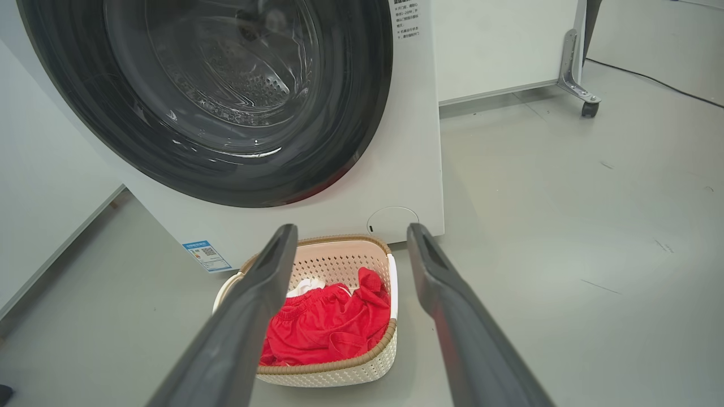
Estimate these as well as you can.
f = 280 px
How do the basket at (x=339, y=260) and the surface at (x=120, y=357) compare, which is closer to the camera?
basket at (x=339, y=260)
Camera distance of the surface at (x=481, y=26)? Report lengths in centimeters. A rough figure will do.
90
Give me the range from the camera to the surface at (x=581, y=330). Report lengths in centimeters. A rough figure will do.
45
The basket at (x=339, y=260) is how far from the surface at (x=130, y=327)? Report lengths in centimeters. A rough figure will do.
62
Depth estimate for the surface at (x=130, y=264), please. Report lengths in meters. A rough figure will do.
0.94
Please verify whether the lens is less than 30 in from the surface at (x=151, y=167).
Yes
